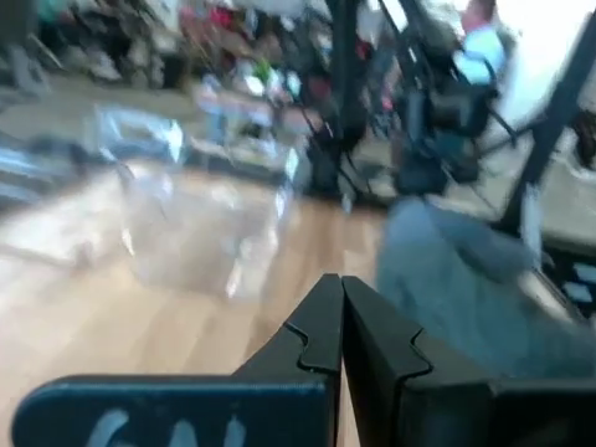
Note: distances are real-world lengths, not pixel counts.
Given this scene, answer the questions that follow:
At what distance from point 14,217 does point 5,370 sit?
0.25 m

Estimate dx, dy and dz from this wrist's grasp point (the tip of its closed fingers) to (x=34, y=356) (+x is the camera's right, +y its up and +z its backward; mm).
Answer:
(-214, -81, -199)

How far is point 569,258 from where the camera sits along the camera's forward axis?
0.75 meters

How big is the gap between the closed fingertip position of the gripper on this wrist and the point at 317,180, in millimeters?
652

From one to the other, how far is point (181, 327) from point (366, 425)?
12.61 inches

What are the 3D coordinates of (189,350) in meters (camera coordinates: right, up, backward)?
(-0.093, -0.109, -0.345)

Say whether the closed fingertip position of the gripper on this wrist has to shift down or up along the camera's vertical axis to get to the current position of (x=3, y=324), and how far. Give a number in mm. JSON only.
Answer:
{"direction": "down", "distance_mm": 62}

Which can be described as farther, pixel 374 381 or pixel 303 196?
pixel 303 196

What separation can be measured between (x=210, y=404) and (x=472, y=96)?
58.6cm

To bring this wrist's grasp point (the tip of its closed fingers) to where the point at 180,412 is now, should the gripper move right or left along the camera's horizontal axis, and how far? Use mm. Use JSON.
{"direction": "left", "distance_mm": 24}

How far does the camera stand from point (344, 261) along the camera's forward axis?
548 millimetres

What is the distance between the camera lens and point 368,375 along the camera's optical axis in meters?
0.07

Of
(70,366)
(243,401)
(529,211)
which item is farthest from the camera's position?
(529,211)

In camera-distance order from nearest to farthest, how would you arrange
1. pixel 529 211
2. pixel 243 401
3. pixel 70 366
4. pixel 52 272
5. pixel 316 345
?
1. pixel 243 401
2. pixel 316 345
3. pixel 70 366
4. pixel 52 272
5. pixel 529 211

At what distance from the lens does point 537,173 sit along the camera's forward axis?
0.71 m

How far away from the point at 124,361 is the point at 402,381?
1.033ft

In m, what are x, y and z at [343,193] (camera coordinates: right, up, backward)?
(0.085, 0.057, -0.753)

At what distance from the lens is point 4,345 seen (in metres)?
0.31

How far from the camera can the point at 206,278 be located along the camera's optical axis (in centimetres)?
44.7

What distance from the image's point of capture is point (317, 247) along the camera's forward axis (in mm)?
568

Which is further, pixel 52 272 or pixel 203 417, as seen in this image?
pixel 52 272

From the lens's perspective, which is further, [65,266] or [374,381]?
[65,266]

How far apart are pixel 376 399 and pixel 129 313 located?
349 millimetres

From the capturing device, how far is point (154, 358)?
0.33 m

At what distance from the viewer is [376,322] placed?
0.08 metres

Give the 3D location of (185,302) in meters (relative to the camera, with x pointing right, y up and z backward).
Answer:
(-0.111, -0.078, -0.402)

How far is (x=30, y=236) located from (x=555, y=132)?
0.80m
